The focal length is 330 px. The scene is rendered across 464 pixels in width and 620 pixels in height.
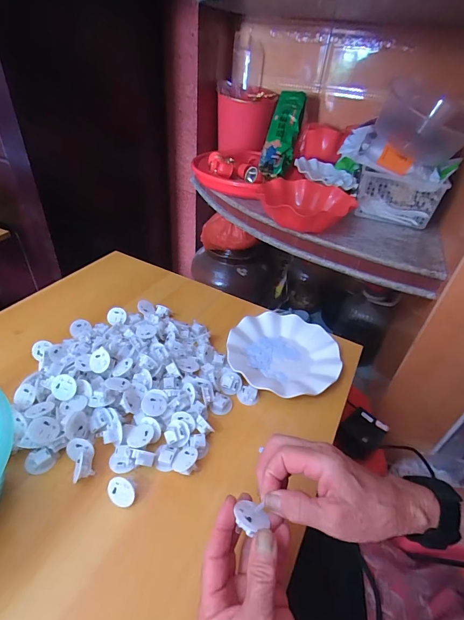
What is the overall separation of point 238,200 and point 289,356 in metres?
0.508

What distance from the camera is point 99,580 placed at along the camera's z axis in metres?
0.311

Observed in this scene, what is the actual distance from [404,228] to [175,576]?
837mm

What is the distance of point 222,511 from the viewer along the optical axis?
0.950ft

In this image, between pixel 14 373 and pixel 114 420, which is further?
pixel 14 373

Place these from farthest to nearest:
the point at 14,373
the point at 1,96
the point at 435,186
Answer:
the point at 435,186
the point at 1,96
the point at 14,373

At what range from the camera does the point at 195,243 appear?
4.232 ft

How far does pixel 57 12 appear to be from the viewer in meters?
0.833

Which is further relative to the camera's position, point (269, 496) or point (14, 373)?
point (14, 373)

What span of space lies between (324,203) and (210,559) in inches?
30.94

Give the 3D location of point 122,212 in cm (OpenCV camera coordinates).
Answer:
(-41.8, -37.3, 126.9)

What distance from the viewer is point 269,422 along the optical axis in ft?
1.558

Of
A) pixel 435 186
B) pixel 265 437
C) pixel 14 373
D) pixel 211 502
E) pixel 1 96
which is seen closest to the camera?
pixel 211 502

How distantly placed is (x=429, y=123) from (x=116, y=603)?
1.072m

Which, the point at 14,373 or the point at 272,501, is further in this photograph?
the point at 14,373

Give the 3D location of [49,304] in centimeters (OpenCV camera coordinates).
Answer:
(-34.6, -1.0, 62.7)

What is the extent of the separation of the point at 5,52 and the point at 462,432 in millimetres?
1523

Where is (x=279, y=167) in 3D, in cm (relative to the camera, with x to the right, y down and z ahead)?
(13.7, -40.8, 95.1)

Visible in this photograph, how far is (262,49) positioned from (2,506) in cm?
133.6

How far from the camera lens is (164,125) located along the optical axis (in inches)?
42.05

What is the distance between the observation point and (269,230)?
81.9 centimetres

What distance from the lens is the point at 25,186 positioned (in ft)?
2.441

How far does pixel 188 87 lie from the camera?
100.2cm
